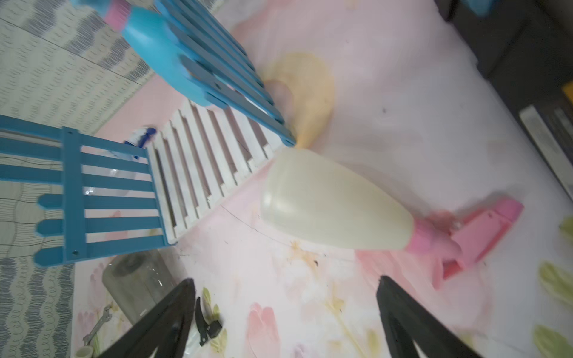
Is the target, the light-blue bottle, left or right of where the fingers are? Answer: left
Along the approach direction, how far is the light-blue bottle past the fingertips? (Unit: m) Answer: ~0.20 metres
